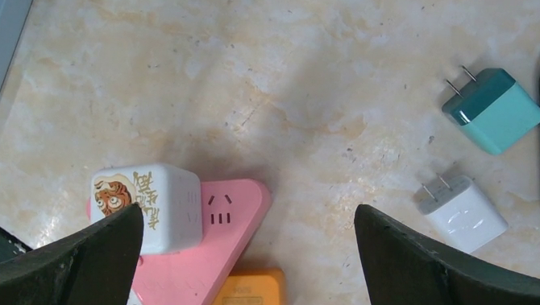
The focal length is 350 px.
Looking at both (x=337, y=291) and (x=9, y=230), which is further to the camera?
(x=9, y=230)

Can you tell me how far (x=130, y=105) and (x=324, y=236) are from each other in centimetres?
19.8

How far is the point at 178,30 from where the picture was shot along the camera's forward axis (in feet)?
0.89

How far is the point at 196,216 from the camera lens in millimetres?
248

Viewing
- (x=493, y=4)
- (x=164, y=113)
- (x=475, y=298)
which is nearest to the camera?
(x=475, y=298)

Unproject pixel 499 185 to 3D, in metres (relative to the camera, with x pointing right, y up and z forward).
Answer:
(0.173, -0.025, 0.266)

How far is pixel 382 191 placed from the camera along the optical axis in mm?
279

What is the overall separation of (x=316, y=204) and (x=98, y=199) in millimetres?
164

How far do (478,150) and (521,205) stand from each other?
5.5 cm

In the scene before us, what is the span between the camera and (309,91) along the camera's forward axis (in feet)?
0.89

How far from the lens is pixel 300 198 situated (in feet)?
0.95

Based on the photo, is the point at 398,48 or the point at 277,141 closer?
the point at 398,48

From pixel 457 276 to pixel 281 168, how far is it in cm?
21.2

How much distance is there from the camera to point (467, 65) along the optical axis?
0.25 metres

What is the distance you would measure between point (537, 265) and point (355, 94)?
198 mm

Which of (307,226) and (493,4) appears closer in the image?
(493,4)

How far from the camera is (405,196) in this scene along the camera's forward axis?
0.28m

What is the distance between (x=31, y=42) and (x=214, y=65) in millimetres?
164

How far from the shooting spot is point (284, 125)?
0.912 ft

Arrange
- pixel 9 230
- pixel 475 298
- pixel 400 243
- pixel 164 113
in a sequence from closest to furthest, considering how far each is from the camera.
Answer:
pixel 475 298 → pixel 400 243 → pixel 164 113 → pixel 9 230

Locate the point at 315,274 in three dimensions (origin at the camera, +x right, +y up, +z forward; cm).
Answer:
(4.0, -10.6, 30.3)

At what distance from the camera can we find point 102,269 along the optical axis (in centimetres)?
10.4

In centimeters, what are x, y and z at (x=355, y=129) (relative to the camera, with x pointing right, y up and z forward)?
(6.6, 1.7, 27.1)
